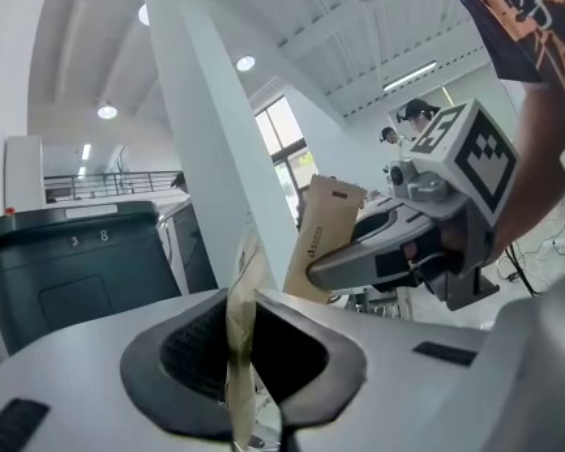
| depth of the point at (371, 274) | 14.9 cm |
| the point at (319, 79) vs the point at (59, 225) closest | the point at (59, 225) |
| which farther the point at (401, 193) vs the point at (307, 84) | the point at (307, 84) |
| 3D dist the point at (401, 193) to the point at (307, 84) | 291.4 cm |
| nearest to cam (the point at (205, 71)|the point at (347, 59)) | the point at (205, 71) |
